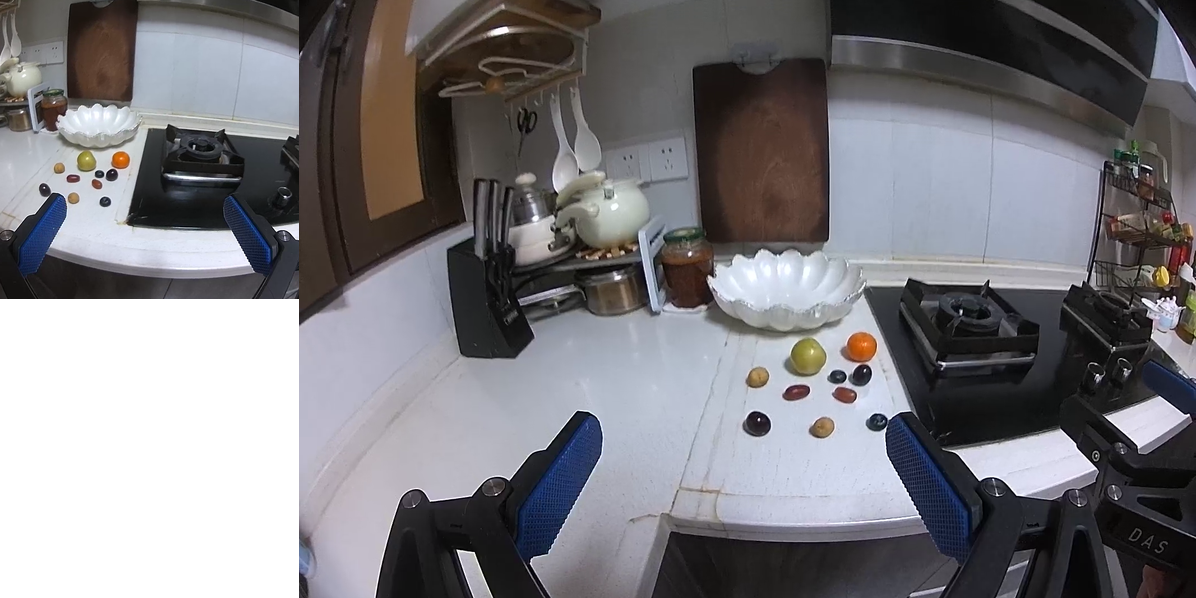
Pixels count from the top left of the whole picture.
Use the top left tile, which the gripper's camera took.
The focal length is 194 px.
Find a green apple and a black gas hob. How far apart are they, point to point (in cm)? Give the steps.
Green apple: pixel (86, 161), depth: about 44.1 cm
Black gas hob: pixel (205, 159), depth: about 46.4 cm
Difference in the image plane: about 28.9 cm
Depth difference = 46.4 - 44.1 = 2.3 cm
Straight-line distance = sqrt(difference in the image plane^2 + depth difference^2) = sqrt(28.9^2 + 2.3^2) = 29.0 cm
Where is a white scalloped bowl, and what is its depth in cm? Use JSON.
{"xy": [99, 125], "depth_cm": 69.9}
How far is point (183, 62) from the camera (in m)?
0.66
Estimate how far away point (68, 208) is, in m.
0.34
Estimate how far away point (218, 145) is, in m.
0.51
